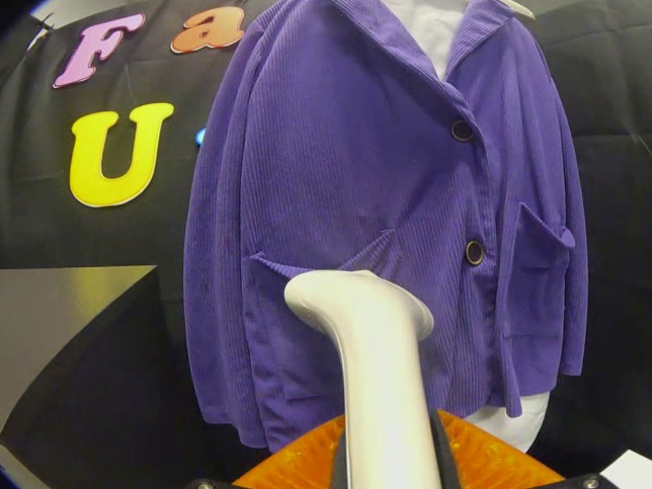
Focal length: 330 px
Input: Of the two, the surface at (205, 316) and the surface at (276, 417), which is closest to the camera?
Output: the surface at (276, 417)
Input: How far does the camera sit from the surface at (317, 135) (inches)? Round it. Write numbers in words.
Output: ten inches
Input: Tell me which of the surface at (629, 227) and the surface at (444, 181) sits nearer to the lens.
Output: the surface at (444, 181)
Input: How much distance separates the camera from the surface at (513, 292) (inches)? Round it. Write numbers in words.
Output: ten inches
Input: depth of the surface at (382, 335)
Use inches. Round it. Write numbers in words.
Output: five inches
